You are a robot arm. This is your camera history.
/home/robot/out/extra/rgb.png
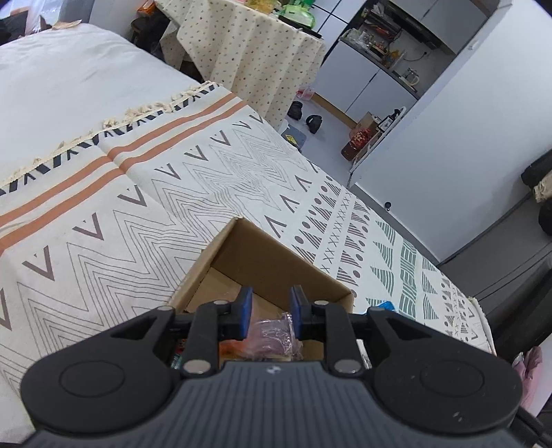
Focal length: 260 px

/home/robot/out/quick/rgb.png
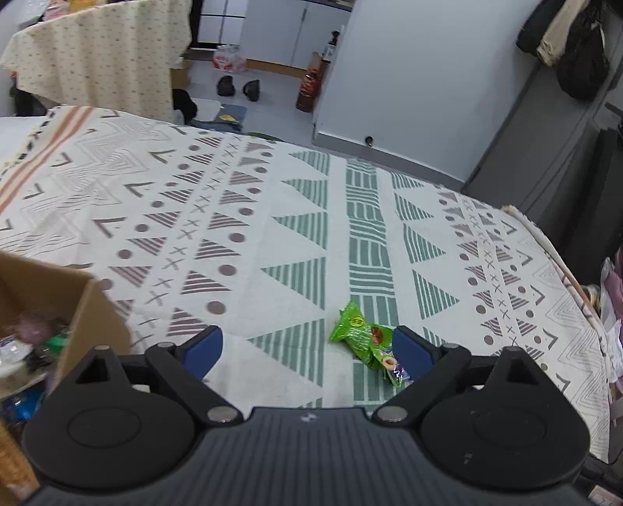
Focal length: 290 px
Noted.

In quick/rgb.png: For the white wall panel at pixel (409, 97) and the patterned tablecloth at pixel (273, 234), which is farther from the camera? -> The white wall panel
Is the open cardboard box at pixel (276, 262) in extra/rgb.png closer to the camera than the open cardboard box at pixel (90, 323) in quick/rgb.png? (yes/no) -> No
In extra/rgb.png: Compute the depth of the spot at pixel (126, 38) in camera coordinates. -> ~88.3 centimetres
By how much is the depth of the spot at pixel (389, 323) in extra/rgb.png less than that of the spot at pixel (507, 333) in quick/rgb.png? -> 23.9 centimetres
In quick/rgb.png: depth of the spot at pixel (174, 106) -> ~119.6 centimetres
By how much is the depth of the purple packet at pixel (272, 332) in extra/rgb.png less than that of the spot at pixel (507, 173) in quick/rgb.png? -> 91.9 centimetres
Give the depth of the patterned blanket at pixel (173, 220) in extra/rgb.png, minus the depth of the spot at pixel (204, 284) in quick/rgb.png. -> 6.0 centimetres
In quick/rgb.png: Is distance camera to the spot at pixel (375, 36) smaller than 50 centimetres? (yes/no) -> No
